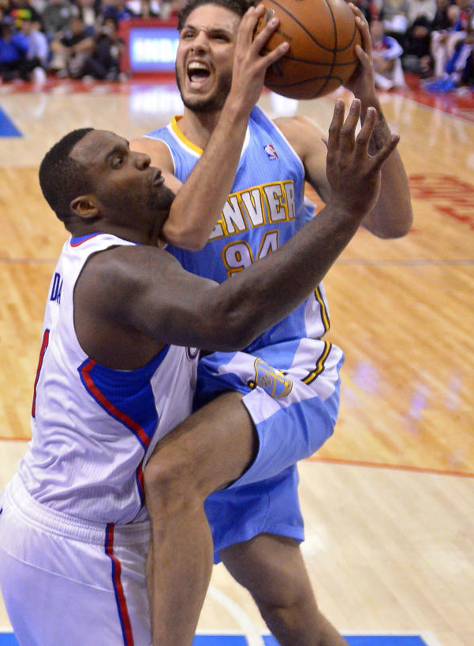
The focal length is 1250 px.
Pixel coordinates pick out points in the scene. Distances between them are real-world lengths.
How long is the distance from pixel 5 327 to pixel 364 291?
2.69m

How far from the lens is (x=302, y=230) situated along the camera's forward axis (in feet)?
7.91

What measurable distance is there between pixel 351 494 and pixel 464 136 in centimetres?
1078

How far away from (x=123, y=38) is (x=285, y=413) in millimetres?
19439

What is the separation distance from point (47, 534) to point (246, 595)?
7.48 ft

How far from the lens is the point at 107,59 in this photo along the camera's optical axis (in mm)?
20955

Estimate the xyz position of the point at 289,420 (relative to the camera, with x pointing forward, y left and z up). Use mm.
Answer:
(3004, -127, -235)

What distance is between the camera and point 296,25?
9.52 ft

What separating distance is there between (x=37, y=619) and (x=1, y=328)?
5416mm

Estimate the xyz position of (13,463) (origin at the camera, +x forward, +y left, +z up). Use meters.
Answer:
(5.90, 1.06, -0.67)

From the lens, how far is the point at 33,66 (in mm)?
20831

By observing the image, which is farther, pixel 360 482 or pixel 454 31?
pixel 454 31

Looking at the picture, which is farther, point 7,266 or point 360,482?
point 7,266

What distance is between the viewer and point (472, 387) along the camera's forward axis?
23.6 ft

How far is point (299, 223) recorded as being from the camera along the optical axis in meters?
3.33

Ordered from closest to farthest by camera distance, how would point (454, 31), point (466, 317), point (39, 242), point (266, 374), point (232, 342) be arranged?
point (232, 342)
point (266, 374)
point (466, 317)
point (39, 242)
point (454, 31)

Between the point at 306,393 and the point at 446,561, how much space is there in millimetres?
2245

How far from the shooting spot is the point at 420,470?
6013mm

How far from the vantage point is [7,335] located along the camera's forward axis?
7864 millimetres

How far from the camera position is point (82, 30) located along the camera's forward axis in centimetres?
2117

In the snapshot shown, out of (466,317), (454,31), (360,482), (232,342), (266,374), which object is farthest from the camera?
(454,31)

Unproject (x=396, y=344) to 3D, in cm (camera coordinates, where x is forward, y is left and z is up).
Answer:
(793, -101, -14)

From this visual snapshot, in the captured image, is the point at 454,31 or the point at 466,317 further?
the point at 454,31
